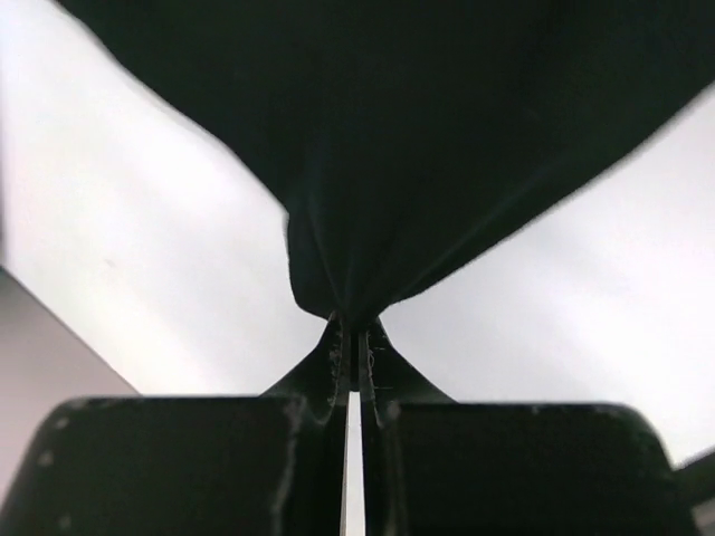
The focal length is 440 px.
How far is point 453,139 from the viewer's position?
18.1cm

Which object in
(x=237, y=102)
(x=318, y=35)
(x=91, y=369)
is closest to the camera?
(x=318, y=35)

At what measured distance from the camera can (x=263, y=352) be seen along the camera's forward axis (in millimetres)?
280

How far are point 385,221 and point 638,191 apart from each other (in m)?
0.098

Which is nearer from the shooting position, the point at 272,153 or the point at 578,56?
the point at 578,56

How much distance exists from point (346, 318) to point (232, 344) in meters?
0.177

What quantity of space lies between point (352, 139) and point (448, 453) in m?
0.180

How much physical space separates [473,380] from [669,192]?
0.120 metres

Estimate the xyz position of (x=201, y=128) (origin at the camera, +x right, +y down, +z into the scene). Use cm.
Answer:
(-8.7, -7.7, 23.5)

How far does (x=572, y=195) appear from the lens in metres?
0.174

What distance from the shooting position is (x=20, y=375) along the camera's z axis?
0.395 metres

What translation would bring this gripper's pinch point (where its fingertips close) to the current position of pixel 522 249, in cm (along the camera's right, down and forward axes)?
(7.1, -2.7, 3.9)

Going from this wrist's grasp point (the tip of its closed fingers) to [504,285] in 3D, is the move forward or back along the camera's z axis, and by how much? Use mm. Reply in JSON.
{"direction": "forward", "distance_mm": 47}

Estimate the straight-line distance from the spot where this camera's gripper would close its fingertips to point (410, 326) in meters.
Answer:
0.082

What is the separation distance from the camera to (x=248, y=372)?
0.962ft

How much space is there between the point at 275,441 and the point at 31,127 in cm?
35.2

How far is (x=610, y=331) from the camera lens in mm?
185

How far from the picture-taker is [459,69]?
17.0 centimetres

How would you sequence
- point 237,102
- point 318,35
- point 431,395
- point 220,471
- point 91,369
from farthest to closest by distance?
point 91,369, point 237,102, point 318,35, point 431,395, point 220,471

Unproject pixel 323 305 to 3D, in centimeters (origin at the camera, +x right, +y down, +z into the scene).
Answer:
(-2.1, 1.9, 24.0)

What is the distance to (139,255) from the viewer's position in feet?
0.968

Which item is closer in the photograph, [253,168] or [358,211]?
[358,211]

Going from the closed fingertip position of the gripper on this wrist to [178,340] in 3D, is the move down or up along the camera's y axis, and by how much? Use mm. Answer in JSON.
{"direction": "down", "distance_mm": 31}

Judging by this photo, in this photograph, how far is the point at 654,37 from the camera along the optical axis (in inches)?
5.58

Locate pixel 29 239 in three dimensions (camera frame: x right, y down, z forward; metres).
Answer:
(-0.263, -0.025, 0.342)

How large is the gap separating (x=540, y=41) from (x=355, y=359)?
0.433 ft

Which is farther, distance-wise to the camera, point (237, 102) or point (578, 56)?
point (237, 102)
